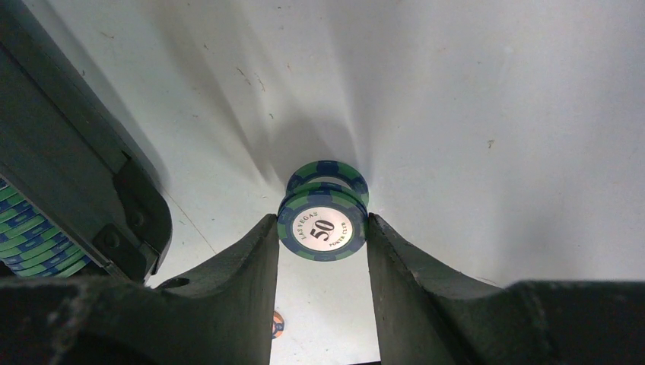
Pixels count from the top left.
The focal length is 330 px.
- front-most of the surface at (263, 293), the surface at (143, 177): the surface at (263, 293)
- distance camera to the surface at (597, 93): 0.12m
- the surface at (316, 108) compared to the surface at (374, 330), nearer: the surface at (316, 108)
